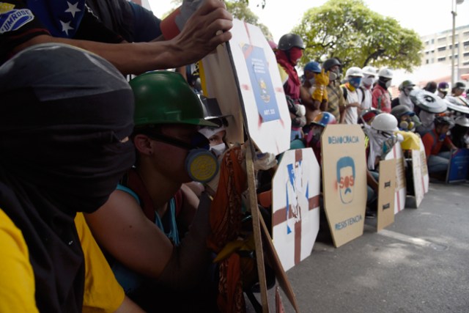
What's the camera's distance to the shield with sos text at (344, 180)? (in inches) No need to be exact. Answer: I'd estimate 149 in.
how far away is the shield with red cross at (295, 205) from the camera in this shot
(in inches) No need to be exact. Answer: It's about 127 in away.
